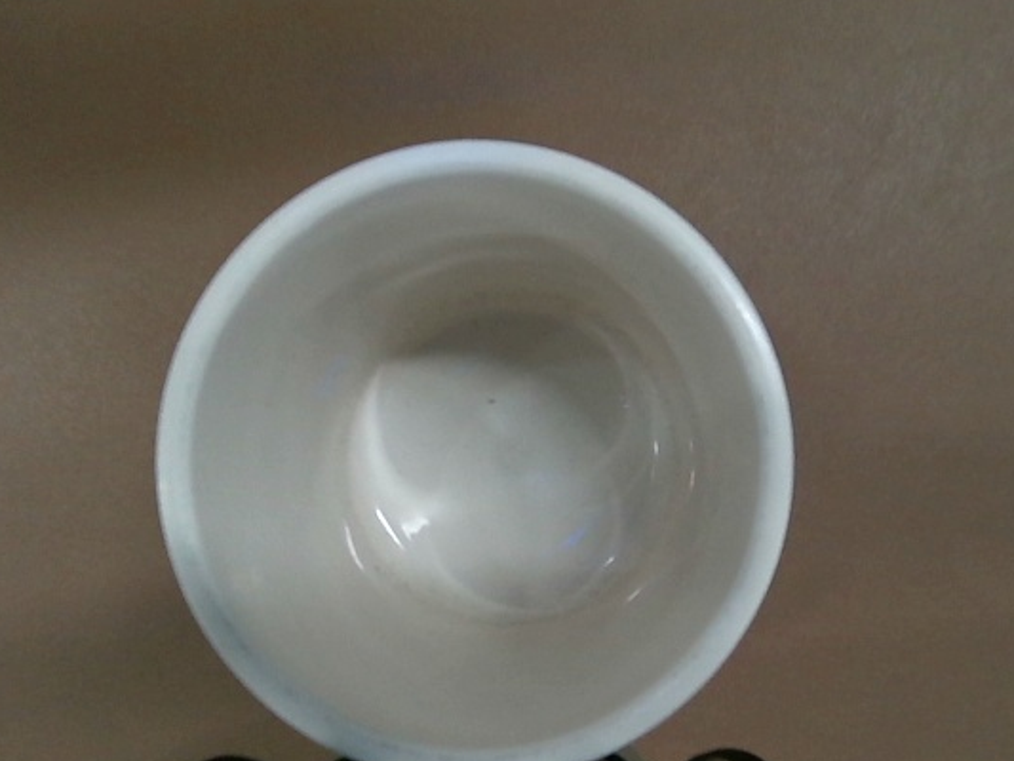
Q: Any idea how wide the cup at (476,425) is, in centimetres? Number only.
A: 10.1
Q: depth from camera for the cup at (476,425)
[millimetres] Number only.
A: 184
